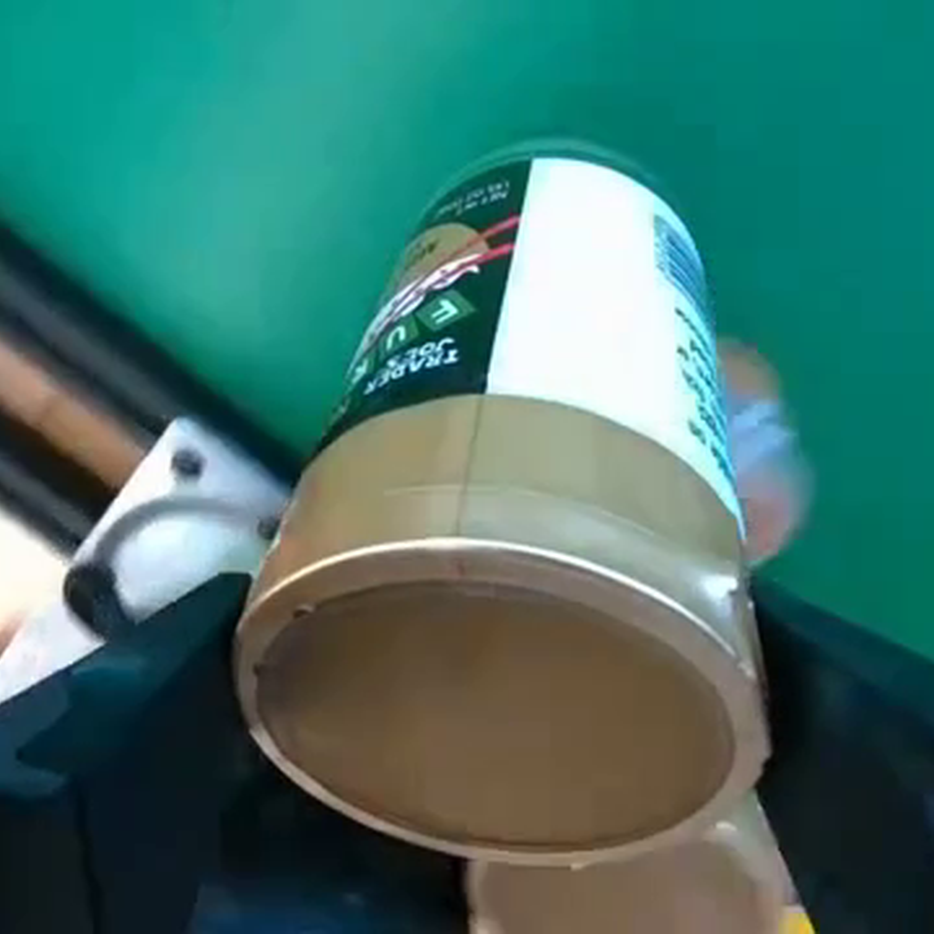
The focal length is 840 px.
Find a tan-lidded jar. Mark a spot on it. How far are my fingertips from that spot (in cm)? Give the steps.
Where the fingertips would meet: pixel (469, 622), depth ≈ 11.0 cm
Tan-lidded jar: pixel (514, 494), depth ≈ 7.6 cm
Forward = object depth − fingertip depth = 7.6 − 11.0 = -3.4 cm
Right of the fingertips ≈ 0.1 cm
Down from the fingertips ≈ -1.7 cm
Distance = √(forward² + right² + down²) = √((-3.4)² + 0.1² + (-1.7)²) = 3.8 cm
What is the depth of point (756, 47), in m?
0.176
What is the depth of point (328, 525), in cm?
8.2
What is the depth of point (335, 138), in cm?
20.1
